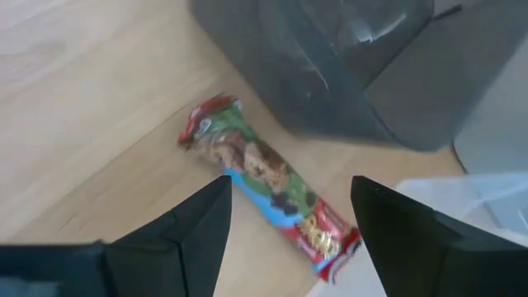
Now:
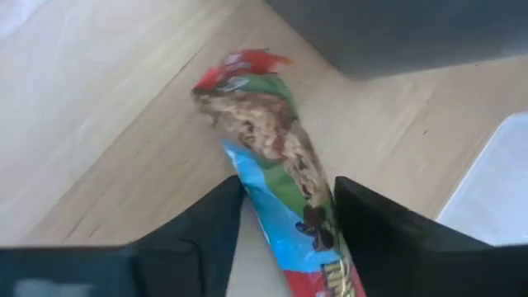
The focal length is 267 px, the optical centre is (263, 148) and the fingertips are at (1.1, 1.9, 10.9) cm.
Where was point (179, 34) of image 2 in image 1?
[175, 91]
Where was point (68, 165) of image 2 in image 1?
[68, 175]
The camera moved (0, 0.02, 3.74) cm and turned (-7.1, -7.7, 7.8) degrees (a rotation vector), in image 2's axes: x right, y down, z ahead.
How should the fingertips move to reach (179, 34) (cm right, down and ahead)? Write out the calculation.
Match in image 1: (175, 91)
Lens distortion: small
With the camera's turn undone = (175, 91) rotated by (7.1, 7.7, -7.8) degrees = (202, 68)
Shift in y = 68 − 34 = 34 px
Pixels from centre = 68 − 148 = -80 px
Depth = (focal length × move down − pixels from centre × move ahead) / shift = (267 × 0.02 − (-80) × 3.74) / 34 = (5.34 − (-299.2)) / 34 = 304.54 / 34 = 9.0 cm
Right of the camera = (x − centre x) × depth / focal length = (179 − 263) × 9.0 / 267 = -2.8 cm
Down from the camera = (y − centre y) × depth / focal length = (34 − 148) × 9.0 / 267 = -3.8 cm
Offset = (right, down, depth) − fingertips = (-2.8, -3.8, 9.0) − (1.1, 1.9, 10.9) = (-3.9, -5.7, -1.9) cm
If I closed now, would that point be between the fingertips? no
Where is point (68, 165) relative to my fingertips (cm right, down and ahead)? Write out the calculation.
Match in image 1: (68, 175)
Lens distortion: small
With the camera's turn undone = (68, 175) rotated by (7.1, 7.7, -7.8) degrees = (123, 163)
Shift in x = 123 − 68 = 55 px
Pixels from centre = 123 − 263 = -140 px
Depth = (focal length × move right − pixels from centre × move ahead) / shift = (267 × 0 − (-140) × 3.74) / 55 = (0 − (-523.6)) / 55 = 523.6 / 55 = 9.5 cm
Right of the camera = (x − centre x) × depth / focal length = (68 − 263) × 9.5 / 267 = -6.9 cm
Down from the camera = (y − centre y) × depth / focal length = (165 − 148) × 9.5 / 267 = 0.6 cm
Offset = (right, down, depth) − fingertips = (-6.9, 0.6, 9.5) − (1.1, 1.9, 10.9) = (-8.0, -1.3, -1.4) cm
If I closed now, would that point be between the fingertips? no
